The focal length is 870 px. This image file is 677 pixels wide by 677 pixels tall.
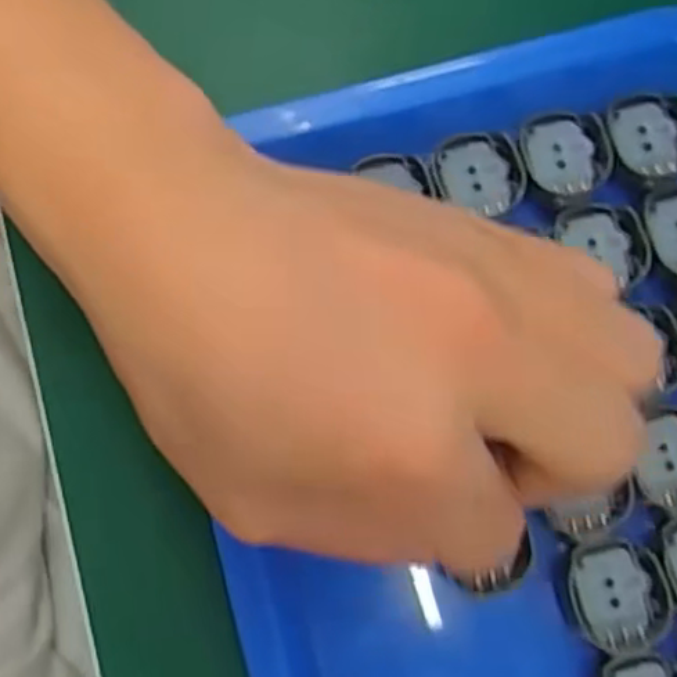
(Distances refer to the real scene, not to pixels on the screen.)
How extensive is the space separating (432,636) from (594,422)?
0.098 meters

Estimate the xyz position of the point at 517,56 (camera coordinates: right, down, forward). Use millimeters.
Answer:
(50, -80, 246)

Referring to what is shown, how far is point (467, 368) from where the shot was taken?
6.28 inches

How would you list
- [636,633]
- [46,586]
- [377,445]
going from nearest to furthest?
1. [377,445]
2. [636,633]
3. [46,586]

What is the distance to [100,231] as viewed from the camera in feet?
0.563

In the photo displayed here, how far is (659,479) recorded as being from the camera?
0.802 ft

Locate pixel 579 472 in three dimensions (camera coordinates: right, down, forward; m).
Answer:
(0.049, 0.027, 0.181)

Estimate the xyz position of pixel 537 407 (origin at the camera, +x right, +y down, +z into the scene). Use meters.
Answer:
(0.039, 0.013, 0.172)

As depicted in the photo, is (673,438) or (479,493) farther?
(673,438)

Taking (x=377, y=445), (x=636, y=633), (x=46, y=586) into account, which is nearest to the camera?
(x=377, y=445)

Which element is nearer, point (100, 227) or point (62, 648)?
point (100, 227)

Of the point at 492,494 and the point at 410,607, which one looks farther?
the point at 410,607

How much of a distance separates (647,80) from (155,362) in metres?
0.168

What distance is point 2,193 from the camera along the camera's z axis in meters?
0.183

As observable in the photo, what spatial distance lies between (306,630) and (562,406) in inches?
4.10

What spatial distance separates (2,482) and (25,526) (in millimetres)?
21

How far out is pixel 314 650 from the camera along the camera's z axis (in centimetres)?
23.6

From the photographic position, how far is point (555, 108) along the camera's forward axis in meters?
0.256

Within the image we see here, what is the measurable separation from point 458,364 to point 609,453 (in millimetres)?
43

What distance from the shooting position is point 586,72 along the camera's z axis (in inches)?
9.81

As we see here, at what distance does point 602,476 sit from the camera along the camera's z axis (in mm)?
182

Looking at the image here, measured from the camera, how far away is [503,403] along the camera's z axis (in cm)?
17.0
